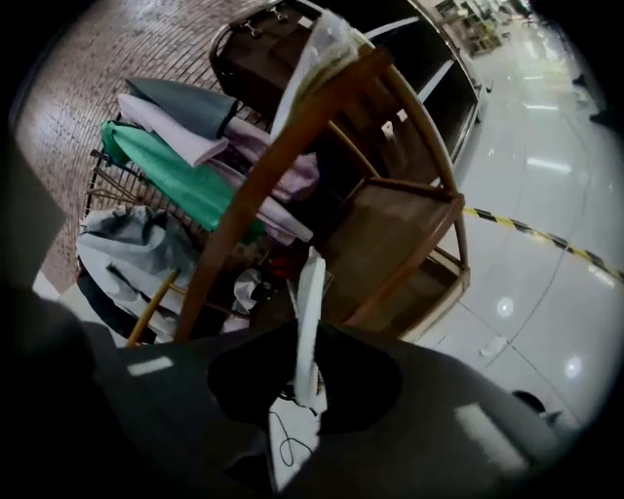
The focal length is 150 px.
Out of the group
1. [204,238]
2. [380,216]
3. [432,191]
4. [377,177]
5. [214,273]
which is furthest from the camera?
[204,238]

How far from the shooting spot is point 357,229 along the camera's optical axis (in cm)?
36.9

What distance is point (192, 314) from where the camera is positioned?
0.478ft

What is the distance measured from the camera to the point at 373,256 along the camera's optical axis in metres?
0.28

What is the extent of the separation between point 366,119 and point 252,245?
0.83 metres

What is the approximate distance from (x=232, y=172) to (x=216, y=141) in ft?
0.48

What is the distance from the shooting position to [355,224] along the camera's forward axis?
387mm

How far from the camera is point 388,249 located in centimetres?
25.5

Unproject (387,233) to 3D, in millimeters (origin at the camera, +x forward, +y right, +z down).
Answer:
(276, 151, -29)

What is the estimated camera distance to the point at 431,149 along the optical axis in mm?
148

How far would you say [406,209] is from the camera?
0.26 meters

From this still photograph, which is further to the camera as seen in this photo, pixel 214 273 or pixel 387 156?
pixel 387 156

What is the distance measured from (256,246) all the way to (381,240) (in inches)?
30.48

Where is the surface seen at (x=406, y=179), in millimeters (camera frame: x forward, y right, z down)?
(471, 353, -256)

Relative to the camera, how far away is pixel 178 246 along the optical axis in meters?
0.59

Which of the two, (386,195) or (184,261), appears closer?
(386,195)

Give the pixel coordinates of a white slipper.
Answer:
[308, 291]

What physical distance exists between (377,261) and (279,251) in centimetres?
76.1
